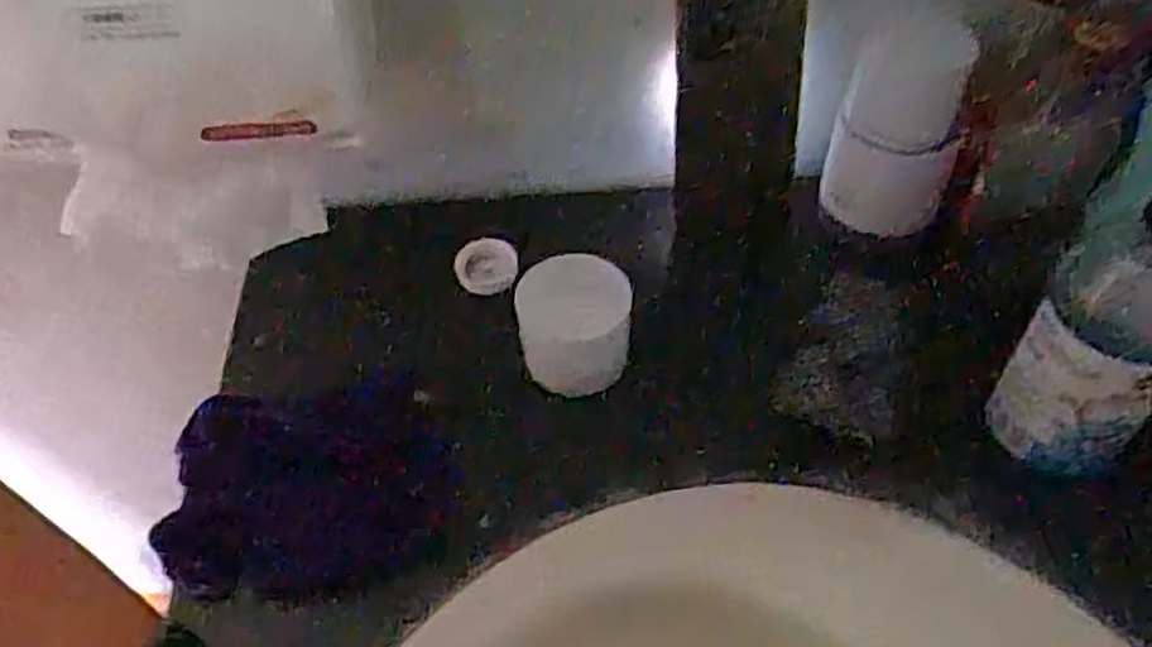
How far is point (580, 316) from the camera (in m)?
0.50
